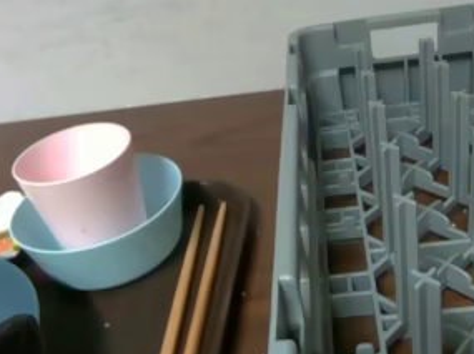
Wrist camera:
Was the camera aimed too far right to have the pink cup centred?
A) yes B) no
A
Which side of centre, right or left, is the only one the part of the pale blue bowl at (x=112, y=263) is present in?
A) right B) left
B
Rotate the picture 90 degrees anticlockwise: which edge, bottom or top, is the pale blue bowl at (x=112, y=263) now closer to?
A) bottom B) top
A
